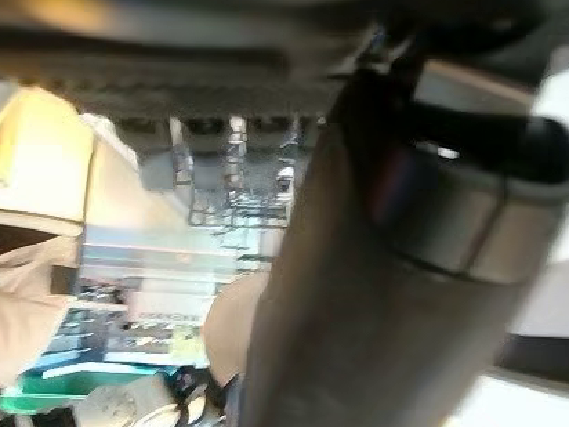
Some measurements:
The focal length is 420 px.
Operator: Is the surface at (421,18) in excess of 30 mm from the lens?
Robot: yes
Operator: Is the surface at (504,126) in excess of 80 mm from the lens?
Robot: no
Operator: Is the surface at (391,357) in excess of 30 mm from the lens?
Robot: yes
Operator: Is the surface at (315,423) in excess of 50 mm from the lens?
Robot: yes
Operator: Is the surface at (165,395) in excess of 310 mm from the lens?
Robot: yes
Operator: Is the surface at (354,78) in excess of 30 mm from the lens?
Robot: yes
